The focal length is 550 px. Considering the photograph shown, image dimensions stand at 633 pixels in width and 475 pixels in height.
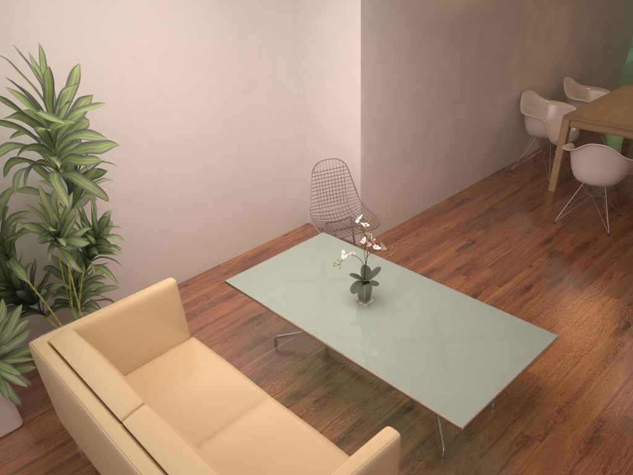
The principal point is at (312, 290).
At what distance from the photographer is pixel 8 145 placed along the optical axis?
286 centimetres

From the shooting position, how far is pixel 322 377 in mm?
3656

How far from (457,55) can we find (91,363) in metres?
4.27

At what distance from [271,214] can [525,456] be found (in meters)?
3.11

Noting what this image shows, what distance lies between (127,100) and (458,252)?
3008 millimetres

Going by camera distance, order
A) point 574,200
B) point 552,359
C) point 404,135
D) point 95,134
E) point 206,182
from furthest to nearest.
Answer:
1. point 574,200
2. point 404,135
3. point 206,182
4. point 552,359
5. point 95,134

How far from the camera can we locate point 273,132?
4813 mm

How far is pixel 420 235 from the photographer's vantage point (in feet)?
17.2

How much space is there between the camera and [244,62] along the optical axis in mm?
4342

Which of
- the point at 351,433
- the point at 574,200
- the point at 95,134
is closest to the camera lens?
the point at 95,134

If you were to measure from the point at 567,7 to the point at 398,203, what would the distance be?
323 centimetres

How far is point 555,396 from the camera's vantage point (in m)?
3.42

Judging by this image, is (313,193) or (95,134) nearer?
(95,134)

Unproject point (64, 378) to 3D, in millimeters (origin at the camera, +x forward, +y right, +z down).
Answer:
(2575, -1171, 414)

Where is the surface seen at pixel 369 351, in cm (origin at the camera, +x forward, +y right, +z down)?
(299, 31, 34)

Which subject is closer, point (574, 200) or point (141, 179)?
point (141, 179)

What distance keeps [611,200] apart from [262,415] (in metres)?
4.69

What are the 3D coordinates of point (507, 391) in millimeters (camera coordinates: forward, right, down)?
(3466, 1236, 643)

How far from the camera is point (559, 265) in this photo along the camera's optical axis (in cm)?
468

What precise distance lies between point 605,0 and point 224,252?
5.76 m

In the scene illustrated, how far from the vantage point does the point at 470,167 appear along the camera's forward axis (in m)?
6.00

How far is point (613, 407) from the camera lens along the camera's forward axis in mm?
3317

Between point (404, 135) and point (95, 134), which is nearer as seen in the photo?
point (95, 134)
